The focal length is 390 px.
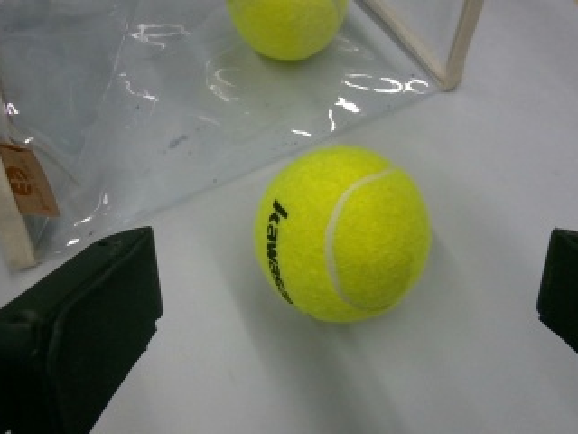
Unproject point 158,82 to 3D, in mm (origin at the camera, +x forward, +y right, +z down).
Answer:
(240, -78, -81)

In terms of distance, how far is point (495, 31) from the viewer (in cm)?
24.8

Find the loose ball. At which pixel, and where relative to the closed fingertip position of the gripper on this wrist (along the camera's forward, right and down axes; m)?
[344,234], offset (0.009, 0.001, -0.001)

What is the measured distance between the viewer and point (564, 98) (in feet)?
0.72

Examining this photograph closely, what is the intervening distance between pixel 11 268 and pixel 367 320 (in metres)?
0.17

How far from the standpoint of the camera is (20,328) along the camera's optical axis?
5.5 cm

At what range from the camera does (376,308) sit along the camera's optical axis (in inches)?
5.26

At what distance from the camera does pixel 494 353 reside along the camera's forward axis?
0.16m

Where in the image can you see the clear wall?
(116,109)

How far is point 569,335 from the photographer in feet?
0.26

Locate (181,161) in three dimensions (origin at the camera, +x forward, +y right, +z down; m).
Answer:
(0.213, -0.057, -0.029)

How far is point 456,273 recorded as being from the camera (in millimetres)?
176

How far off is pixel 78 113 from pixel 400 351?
0.21 m

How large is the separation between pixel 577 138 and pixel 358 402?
184 millimetres

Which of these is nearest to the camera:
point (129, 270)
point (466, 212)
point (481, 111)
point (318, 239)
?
point (129, 270)

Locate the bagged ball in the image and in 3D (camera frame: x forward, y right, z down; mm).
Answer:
(289, 28), at (204, 1, -98)

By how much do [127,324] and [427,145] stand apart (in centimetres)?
18.1

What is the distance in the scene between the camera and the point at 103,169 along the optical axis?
213 millimetres

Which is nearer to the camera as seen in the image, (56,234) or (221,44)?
(56,234)

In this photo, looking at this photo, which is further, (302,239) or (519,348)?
(519,348)
